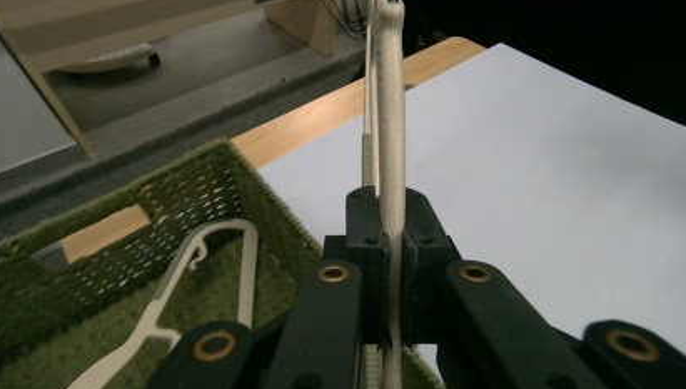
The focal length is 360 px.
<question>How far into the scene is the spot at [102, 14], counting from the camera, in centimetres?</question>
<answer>Roughly 113.0 cm</answer>
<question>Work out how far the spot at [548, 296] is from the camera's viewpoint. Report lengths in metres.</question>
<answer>Roughly 0.368 m</answer>
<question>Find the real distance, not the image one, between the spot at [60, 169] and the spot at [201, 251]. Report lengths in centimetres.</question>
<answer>Roughly 126.3 cm</answer>
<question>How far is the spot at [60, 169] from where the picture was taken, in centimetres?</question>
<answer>Roughly 127.0 cm</answer>
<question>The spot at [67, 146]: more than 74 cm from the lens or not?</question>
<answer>Yes</answer>
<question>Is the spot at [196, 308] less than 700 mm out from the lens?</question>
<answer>Yes</answer>
